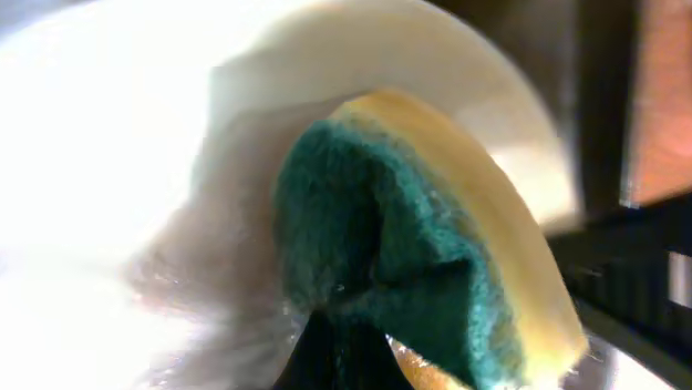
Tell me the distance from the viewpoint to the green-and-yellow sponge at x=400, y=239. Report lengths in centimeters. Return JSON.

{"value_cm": 8.1}

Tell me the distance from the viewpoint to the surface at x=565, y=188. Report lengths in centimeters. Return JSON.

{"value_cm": 14.1}

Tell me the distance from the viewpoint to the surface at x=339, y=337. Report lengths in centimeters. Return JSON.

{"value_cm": 7.6}

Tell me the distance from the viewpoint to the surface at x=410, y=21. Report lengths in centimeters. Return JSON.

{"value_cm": 9.6}

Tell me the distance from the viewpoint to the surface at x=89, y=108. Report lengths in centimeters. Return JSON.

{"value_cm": 7.3}

